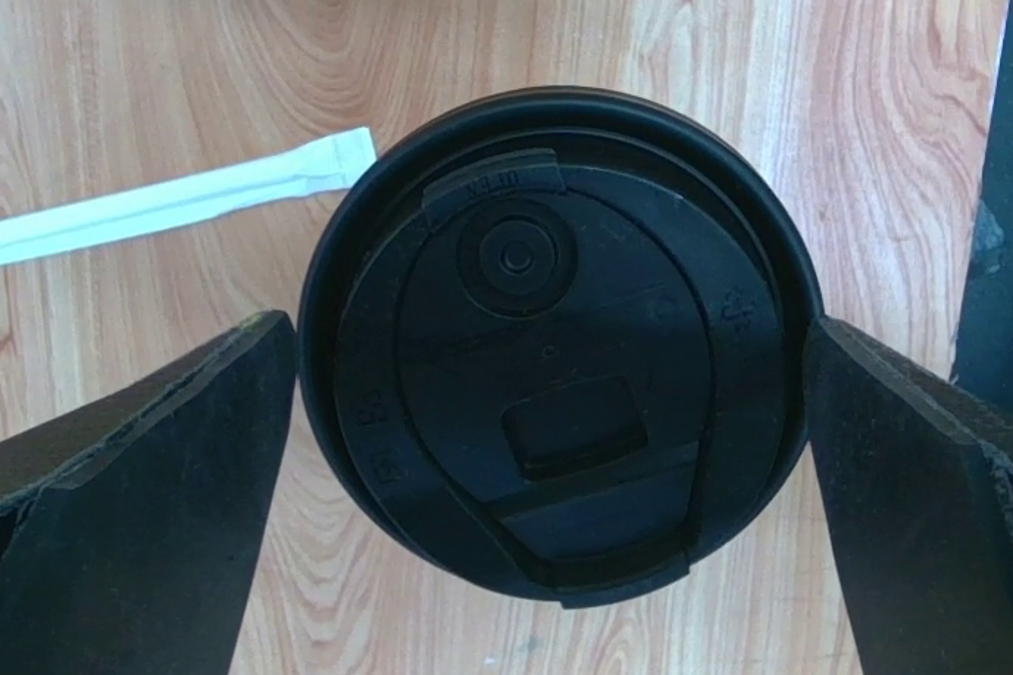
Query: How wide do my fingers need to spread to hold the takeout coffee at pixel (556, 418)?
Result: 80 millimetres.
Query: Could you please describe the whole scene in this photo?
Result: A round black lid, like those on takeaway drinks, is seen from above between two dark gripper fingers. A long, thin white wrapper lies to the left on a surface with a light wood-grain pattern. A dark area is visible beyond the surface's edge at the right.
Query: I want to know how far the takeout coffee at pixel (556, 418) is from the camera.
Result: 150 millimetres.
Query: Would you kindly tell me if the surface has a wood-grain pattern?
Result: Yes, the surface has a wood-grain pattern.
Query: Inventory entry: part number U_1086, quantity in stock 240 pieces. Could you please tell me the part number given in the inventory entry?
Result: U_1086
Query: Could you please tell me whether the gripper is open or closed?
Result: Open, around an object
